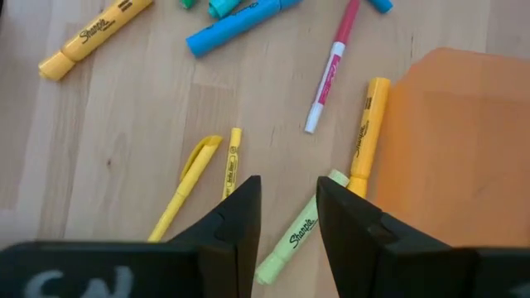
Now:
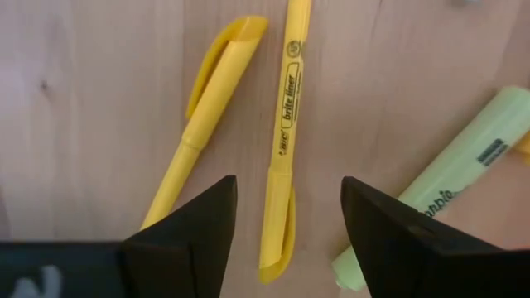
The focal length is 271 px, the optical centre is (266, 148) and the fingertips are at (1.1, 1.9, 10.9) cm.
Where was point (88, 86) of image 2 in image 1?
[131, 164]
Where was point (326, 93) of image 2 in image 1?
[249, 170]
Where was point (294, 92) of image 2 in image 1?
[233, 169]
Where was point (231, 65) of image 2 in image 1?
[204, 156]
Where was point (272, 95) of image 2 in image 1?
[222, 170]
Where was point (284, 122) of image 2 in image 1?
[228, 184]
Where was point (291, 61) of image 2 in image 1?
[232, 155]
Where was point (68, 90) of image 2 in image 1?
[121, 165]
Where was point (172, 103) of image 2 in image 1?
[173, 174]
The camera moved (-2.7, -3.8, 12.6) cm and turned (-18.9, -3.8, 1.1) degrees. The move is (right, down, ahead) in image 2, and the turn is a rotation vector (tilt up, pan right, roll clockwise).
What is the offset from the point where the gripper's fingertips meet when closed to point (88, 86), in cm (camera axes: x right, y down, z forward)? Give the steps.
Match in image 1: (131, 164)
Lens distortion: small
Without the rotation = (131, 164) rotated by (18.9, 3.8, -1.1) degrees = (148, 76)
Shift in x = 148 - 88 = 60 px
Pixels from centre = 148 - 266 = -118 px
Depth = (focal length × move right - pixels from centre × move ahead) / shift = (271 × (-2.7) - (-118) × 12.6) / 60 = (-731.7 - (-1486.8)) / 60 = 755.1 / 60 = 12.6 cm
Right of the camera = (x - centre x) × depth / focal length = (88 - 266) × 12.6 / 271 = -8.3 cm
Down from the camera = (y - centre y) × depth / focal length = (86 - 148) × 12.6 / 271 = -2.9 cm
From the fingertips = (right, down, depth) - fingertips = (-8.3, -2.9, 12.6) - (1.1, 1.9, 10.9) = (-9.4, -4.8, 1.7) cm
Between the fingers? no
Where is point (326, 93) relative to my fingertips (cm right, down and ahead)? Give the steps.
Match in image 1: (249, 170)
Lens distortion: small
Without the rotation = (249, 170) rotated by (18.9, 3.8, -1.1) degrees = (266, 79)
Shift in x = 266 - 326 = -60 px
Pixels from centre = 266 - 266 = 0 px
Depth = (focal length × move right - pixels from centre × move ahead) / shift = (271 × (-2.7) - 0 × 12.6) / (-60) = (-731.7 - 0) / (-60) = -731.7 / (-60) = 12.2 cm
Right of the camera = (x - centre x) × depth / focal length = (326 - 266) × 12.2 / 271 = 2.7 cm
Down from the camera = (y - centre y) × depth / focal length = (93 - 148) × 12.2 / 271 = -2.5 cm
From the fingertips = (right, down, depth) - fingertips = (2.7, -2.5, 12.2) - (1.1, 1.9, 10.9) = (1.6, -4.4, 1.3) cm
Between the fingers? no
